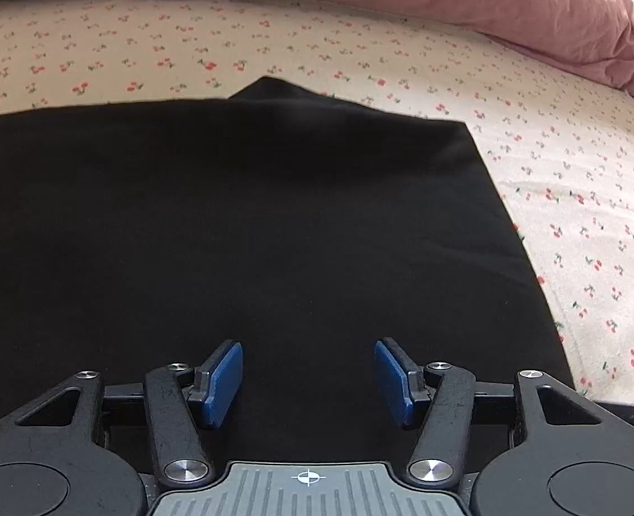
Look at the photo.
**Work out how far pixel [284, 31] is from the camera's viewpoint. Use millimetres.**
393

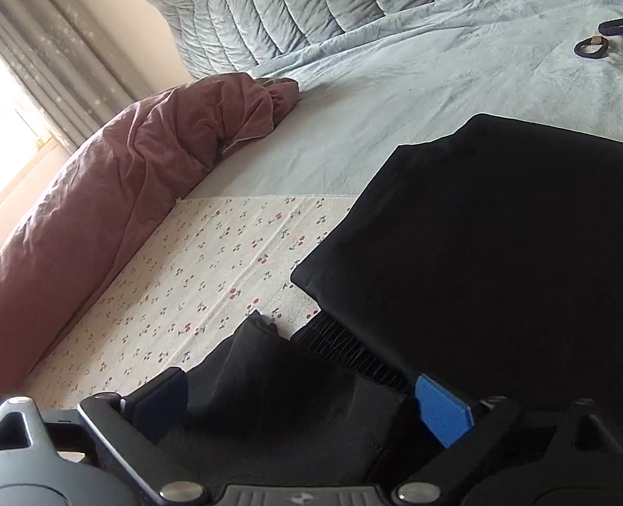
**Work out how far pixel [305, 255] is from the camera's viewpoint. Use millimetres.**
355

